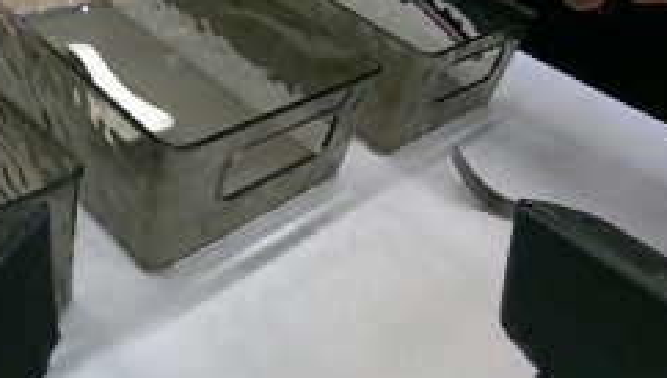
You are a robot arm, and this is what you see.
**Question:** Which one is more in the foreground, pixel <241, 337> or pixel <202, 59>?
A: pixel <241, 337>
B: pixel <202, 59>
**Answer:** A

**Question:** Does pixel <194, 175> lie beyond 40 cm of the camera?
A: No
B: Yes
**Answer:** A

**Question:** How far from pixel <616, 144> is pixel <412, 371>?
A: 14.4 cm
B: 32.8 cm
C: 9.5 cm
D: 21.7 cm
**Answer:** B

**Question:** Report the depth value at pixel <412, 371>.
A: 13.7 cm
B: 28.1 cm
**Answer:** B

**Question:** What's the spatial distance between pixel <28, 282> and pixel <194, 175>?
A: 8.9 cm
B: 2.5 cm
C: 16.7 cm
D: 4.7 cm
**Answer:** C

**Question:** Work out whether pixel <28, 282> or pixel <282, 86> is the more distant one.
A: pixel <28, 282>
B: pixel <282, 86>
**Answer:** B

